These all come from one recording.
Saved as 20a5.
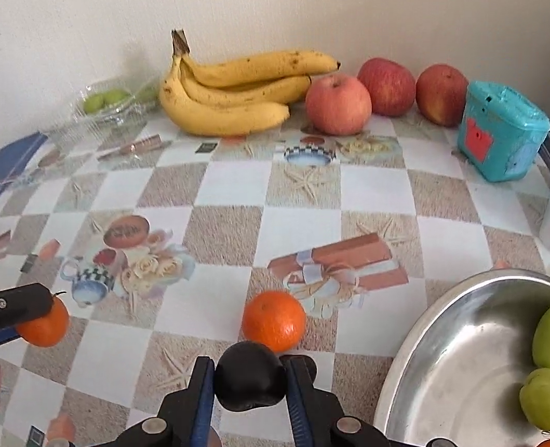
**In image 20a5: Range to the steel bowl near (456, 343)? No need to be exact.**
About 178 millimeters

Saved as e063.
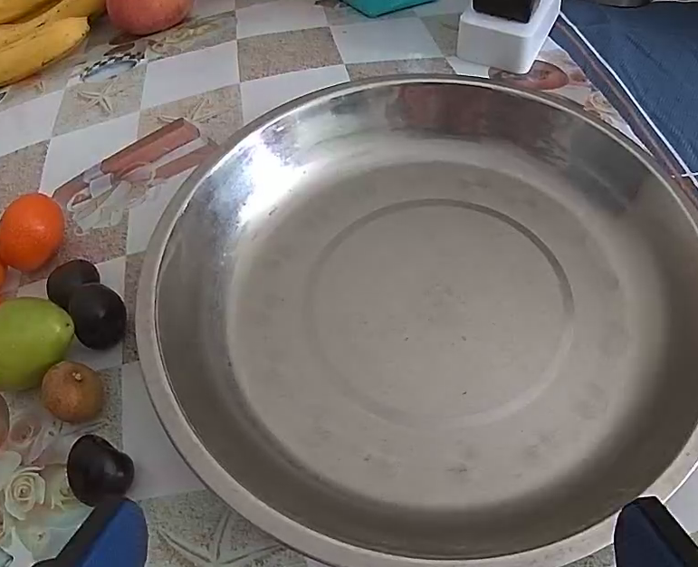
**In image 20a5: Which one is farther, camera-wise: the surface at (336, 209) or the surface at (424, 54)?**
The surface at (424, 54)

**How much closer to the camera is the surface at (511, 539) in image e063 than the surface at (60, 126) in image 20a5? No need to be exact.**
228 millimeters

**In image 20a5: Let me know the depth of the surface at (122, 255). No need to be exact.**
About 262 millimeters

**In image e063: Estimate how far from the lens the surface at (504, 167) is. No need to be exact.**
About 266 millimeters

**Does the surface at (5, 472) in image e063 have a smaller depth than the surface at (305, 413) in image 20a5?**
No

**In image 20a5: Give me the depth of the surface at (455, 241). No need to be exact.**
About 234 millimeters

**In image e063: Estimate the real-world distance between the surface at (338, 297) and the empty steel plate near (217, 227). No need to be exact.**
About 62 millimeters

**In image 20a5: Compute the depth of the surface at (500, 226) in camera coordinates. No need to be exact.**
About 241 millimeters

